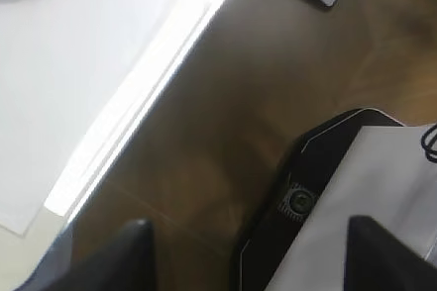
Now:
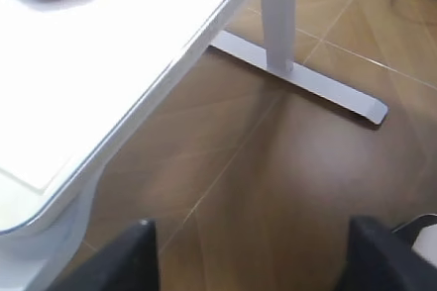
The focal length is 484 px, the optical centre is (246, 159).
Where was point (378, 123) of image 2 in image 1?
[329, 4]
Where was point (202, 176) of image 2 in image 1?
hidden
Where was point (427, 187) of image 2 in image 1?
[371, 75]
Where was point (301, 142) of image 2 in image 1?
[251, 22]
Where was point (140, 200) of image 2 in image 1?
hidden
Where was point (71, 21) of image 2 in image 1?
[27, 21]
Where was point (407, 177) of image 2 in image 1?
[353, 64]
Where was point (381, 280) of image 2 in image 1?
on the gripper
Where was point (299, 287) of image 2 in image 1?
[245, 171]
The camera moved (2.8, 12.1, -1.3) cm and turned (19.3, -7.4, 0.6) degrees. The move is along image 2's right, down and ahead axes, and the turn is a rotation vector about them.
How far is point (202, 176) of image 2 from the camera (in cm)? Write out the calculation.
Same point in image 1: hidden, so can't triangulate
Estimated depth: about 126.5 cm
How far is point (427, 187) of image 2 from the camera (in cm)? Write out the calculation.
Same point in image 1: (371, 75)
Lens distortion: small
With the camera's turn undone = (371, 75) rotated by (-19.3, 7.4, -0.6) degrees = (441, 238)
Parallax in y = 238 - 187 = 51 px
Pixels from centre = 238 - 159 = 79 px
Depth = (focal length * move down - pixels from centre * move ahead) / parallax = (484 * 12.1 - 79 * (-1.3)) / 51 = (5856.4 - (-102.7)) / 51 = 5959.1 / 51 = 116.8 cm
